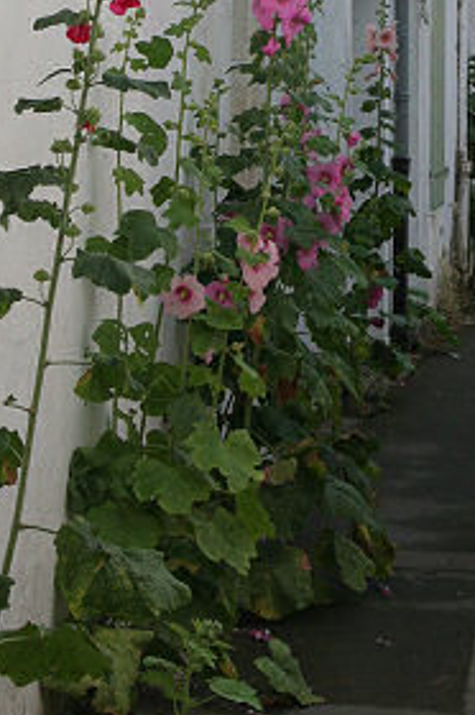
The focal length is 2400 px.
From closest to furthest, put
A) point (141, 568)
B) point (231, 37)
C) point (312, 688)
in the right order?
point (141, 568) → point (312, 688) → point (231, 37)

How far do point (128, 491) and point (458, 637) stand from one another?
1.73 meters

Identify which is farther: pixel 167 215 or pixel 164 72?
pixel 164 72

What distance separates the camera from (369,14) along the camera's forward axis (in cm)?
1425

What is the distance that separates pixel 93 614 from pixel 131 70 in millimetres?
1424

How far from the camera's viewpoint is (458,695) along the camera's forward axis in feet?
22.0

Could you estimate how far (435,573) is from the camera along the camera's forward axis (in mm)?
8390

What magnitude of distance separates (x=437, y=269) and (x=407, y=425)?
4.75 m

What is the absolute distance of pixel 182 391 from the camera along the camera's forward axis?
6220 millimetres

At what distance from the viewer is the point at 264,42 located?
303 inches

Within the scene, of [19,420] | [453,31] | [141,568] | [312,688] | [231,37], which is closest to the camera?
[141,568]

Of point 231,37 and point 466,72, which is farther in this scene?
point 466,72

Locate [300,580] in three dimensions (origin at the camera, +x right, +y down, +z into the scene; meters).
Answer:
(0.19, 0.67, 7.29)

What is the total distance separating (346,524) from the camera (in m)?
8.92

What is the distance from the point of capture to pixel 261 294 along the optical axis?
22.1ft

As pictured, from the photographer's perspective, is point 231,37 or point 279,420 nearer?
point 279,420

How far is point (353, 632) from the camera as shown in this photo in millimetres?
7435

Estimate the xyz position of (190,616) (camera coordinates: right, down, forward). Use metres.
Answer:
(-0.13, 0.70, 6.51)

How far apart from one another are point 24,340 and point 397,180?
5.20 meters

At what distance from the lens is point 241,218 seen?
6660 mm

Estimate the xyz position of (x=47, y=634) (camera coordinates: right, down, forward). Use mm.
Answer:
(-360, 525, 4610)

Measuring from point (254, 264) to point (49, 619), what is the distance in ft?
3.92

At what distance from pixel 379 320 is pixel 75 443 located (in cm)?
381
